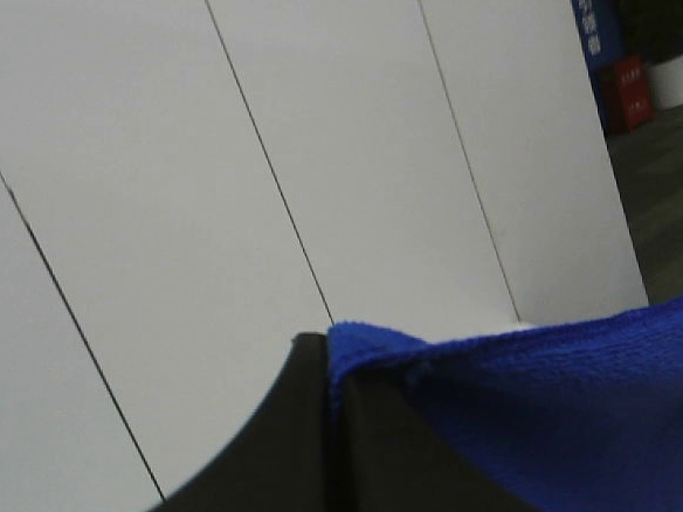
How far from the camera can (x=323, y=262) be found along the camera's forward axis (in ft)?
3.534

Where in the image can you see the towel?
(539, 412)

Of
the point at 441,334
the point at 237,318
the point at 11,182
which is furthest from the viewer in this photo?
the point at 441,334

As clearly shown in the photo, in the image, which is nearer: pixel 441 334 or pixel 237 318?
pixel 237 318

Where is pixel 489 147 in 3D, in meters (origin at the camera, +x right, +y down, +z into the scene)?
(0.311, -0.228, 1.215)

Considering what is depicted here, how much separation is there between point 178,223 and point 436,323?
57.0cm

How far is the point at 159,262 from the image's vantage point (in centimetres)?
93.4

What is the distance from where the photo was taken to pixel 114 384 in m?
0.920

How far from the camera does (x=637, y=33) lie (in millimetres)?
3590

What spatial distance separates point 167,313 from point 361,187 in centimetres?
42.0

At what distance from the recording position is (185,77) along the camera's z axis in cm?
92.4

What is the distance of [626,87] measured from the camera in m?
3.711

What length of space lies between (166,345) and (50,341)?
0.176 m

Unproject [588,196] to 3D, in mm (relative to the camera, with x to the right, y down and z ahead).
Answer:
(578, -139, 1369)

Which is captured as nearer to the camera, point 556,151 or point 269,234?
point 269,234

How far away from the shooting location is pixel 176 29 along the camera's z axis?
2.983 ft

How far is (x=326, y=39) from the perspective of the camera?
3.364 feet

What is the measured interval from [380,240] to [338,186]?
5.50 inches
